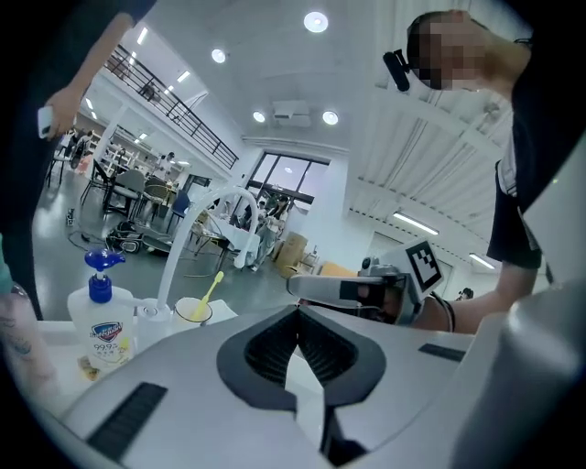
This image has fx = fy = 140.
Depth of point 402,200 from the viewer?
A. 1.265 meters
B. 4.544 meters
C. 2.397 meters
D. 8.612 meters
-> C
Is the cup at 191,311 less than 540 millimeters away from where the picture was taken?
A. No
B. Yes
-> B
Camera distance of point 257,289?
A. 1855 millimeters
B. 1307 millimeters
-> A
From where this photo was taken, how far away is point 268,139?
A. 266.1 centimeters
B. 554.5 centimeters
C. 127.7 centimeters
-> B
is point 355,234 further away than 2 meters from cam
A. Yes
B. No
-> A
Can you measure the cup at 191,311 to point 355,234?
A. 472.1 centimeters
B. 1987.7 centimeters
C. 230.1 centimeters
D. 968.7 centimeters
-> A
